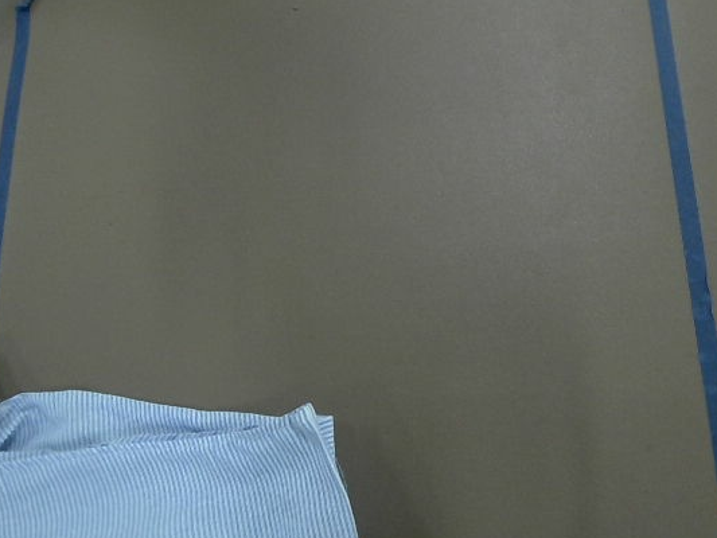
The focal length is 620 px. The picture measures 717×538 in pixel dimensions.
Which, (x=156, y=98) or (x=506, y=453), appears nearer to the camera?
(x=506, y=453)

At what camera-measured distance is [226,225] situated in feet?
1.184

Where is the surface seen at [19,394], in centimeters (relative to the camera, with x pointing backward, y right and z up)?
(-35.0, -18.9, -7.0)

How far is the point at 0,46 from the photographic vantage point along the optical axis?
41.7cm

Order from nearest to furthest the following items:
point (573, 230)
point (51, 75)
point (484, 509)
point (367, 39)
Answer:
point (484, 509), point (573, 230), point (367, 39), point (51, 75)

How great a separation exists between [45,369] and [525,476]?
0.268 meters

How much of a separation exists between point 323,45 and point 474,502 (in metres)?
0.275

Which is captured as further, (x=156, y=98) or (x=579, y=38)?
(x=156, y=98)

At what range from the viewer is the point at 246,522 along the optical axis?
1.037ft

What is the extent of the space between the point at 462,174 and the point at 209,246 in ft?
0.491

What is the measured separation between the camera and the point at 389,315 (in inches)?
13.12

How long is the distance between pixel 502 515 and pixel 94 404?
223mm

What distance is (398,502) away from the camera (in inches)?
12.14

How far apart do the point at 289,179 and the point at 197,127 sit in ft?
0.228

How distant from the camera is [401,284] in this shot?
337 mm

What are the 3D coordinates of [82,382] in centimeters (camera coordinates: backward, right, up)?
(-35.0, -15.4, -6.3)

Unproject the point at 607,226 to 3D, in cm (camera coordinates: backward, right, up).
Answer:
(-32.8, 13.2, 2.3)

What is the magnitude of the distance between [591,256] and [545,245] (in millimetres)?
24

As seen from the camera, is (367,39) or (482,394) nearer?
(482,394)

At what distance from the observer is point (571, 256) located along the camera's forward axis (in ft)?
1.073

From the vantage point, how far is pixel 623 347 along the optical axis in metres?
0.311

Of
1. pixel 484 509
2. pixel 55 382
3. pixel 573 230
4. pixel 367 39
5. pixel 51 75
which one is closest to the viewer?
pixel 484 509

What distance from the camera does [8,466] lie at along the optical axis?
1.085ft
